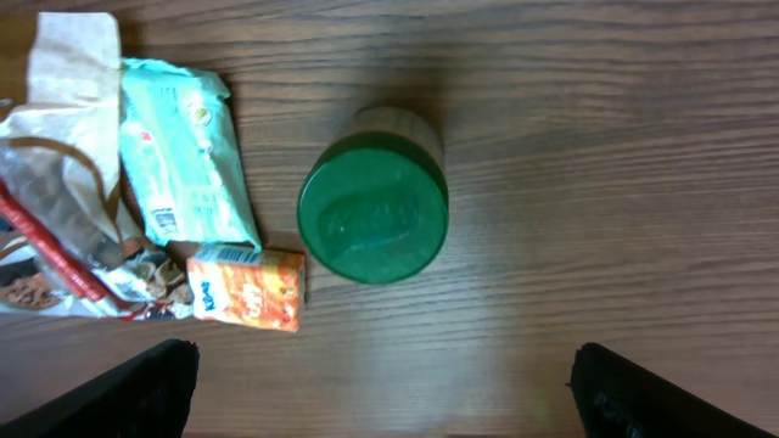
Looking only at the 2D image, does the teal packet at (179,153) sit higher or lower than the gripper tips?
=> Higher.
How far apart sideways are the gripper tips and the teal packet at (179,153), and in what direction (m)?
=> Left by 0.121 m.
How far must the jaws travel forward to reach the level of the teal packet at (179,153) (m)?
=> 0.150 m.
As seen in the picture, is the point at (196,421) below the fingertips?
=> Yes.
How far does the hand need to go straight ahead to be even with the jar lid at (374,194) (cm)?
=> 8.2 cm.
